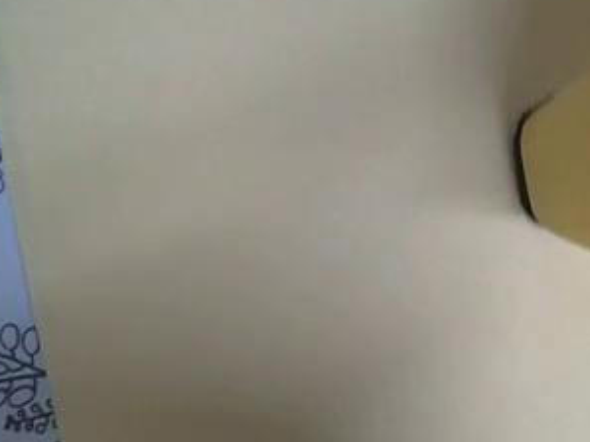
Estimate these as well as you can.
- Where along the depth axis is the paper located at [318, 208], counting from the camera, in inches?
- Approximately 3.9 inches
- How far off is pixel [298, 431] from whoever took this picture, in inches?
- Approximately 3.7 inches
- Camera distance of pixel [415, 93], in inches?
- Approximately 4.1 inches
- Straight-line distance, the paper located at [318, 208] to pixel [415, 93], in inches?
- Approximately 0.8 inches
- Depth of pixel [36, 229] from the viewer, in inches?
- Approximately 3.5 inches
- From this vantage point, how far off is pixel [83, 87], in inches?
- Approximately 3.6 inches
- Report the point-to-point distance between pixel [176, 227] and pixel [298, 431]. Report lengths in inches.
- Approximately 1.1 inches
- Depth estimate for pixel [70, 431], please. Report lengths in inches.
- Approximately 3.4 inches
